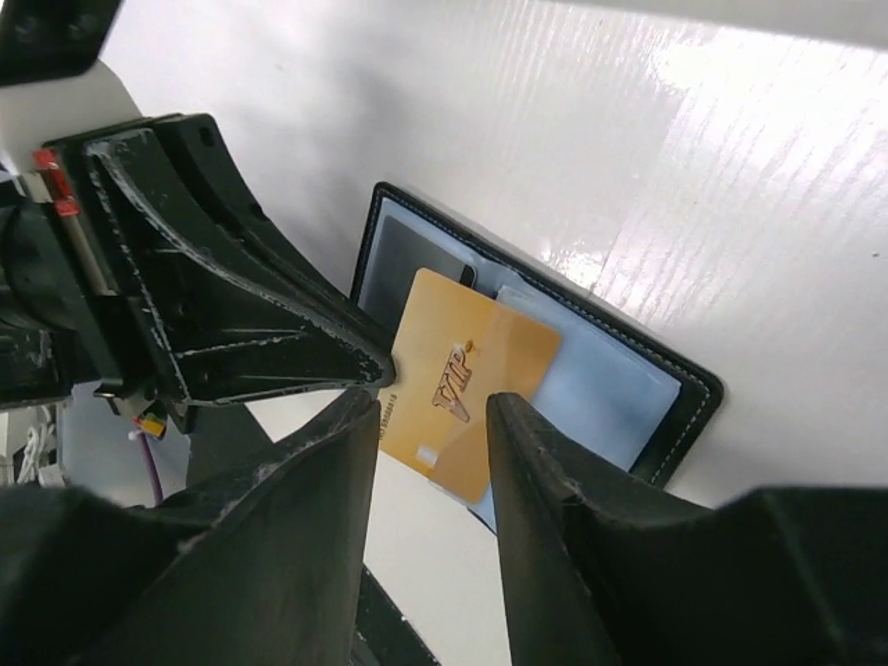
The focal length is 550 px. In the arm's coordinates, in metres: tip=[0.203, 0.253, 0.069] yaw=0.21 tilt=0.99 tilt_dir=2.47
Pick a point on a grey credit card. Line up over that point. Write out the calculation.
Grey credit card: pixel (403, 250)
Going straight down, the gripper lands at: (543, 365)
Offset right in the picture: about -0.074 m
Offset up in the picture: about 0.037 m
Picture right, in the arm's axes = (cos(yaw), sin(yaw)) = (cos(0.21), sin(0.21)) = (0.978, 0.208)
Picture up, in the arm's axes = (-sin(yaw), cos(yaw)) = (-0.208, 0.978)
Move = offset right * picture right + offset up * picture up = -0.074 * (0.978, 0.208) + 0.037 * (-0.208, 0.978) = (-0.080, 0.021) m
New position = tip + move = (0.203, 0.253) + (-0.080, 0.021) = (0.123, 0.274) m
Distance to move = sqrt((-0.080)^2 + 0.021^2) = 0.083 m
Lined up before the move (within 0.02 m)? 0.083 >= 0.02, so no
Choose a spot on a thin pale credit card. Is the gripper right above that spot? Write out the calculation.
Thin pale credit card: pixel (464, 347)
Going straight down, the gripper lands at: (543, 365)
Offset right in the picture: about -0.028 m
Offset up in the picture: about 0.004 m
Picture right, in the arm's axes = (cos(yaw), sin(yaw)) = (cos(0.21), sin(0.21)) = (0.978, 0.208)
Picture up, in the arm's axes = (-sin(yaw), cos(yaw)) = (-0.208, 0.978)
Move = offset right * picture right + offset up * picture up = -0.028 * (0.978, 0.208) + 0.004 * (-0.208, 0.978) = (-0.028, -0.002) m
New position = tip + move = (0.203, 0.253) + (-0.028, -0.002) = (0.175, 0.251) m
Distance to move = sqrt((-0.028)^2 + (-0.002)^2) = 0.028 m
Lined up (within 0.02 m)? 0.028 >= 0.02, so no
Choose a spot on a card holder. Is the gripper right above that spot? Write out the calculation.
Card holder: pixel (627, 396)
Going straight down, the gripper lands at: (543, 365)
Offset right in the picture: about 0.031 m
Offset up in the picture: about -0.005 m
Picture right, in the arm's axes = (cos(yaw), sin(yaw)) = (cos(0.21), sin(0.21)) = (0.978, 0.208)
Picture up, in the arm's axes = (-sin(yaw), cos(yaw)) = (-0.208, 0.978)
Move = offset right * picture right + offset up * picture up = 0.031 * (0.978, 0.208) + (-0.005) * (-0.208, 0.978) = (0.031, 0.002) m
New position = tip + move = (0.203, 0.253) + (0.031, 0.002) = (0.234, 0.255) m
Distance to move = sqrt(0.031^2 + 0.002^2) = 0.031 m
Lined up (within 0.02 m)? 0.031 >= 0.02, so no
